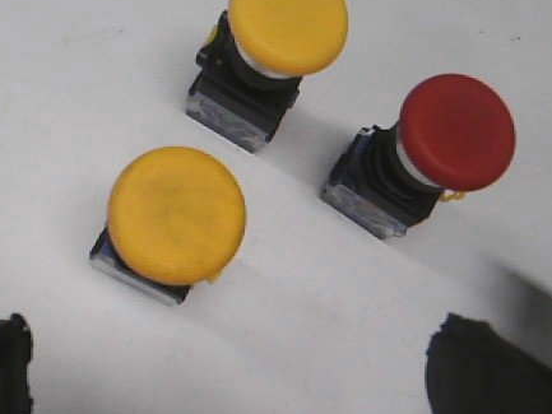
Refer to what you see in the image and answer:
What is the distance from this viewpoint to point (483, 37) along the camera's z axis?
0.31 metres

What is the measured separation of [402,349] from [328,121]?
0.10m

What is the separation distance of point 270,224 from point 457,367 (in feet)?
0.49

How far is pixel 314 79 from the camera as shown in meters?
0.28

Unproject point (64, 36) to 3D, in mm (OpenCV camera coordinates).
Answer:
(-84, -68, 246)

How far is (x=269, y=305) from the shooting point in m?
0.24

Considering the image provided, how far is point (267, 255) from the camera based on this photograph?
249mm

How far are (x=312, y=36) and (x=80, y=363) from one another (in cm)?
13.7

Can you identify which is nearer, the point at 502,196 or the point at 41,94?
the point at 41,94

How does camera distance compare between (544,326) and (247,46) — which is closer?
(247,46)

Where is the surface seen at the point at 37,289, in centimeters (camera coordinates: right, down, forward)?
(-8.6, 3.0, 22.0)

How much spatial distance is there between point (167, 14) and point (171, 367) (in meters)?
0.14

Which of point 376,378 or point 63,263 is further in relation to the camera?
point 376,378

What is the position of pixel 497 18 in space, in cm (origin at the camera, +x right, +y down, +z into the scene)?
(10.6, -9.1, 31.2)

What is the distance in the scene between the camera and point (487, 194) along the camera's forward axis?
287 millimetres

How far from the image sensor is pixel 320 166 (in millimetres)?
266

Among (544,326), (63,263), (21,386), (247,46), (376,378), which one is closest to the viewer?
(21,386)

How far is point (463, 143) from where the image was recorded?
0.650 ft

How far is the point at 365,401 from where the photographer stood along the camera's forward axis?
0.25 meters

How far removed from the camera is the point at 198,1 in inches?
10.52

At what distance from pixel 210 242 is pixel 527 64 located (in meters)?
0.21

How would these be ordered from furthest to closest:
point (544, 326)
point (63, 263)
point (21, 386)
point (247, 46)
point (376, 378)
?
1. point (544, 326)
2. point (376, 378)
3. point (63, 263)
4. point (247, 46)
5. point (21, 386)

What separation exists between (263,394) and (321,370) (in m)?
0.03
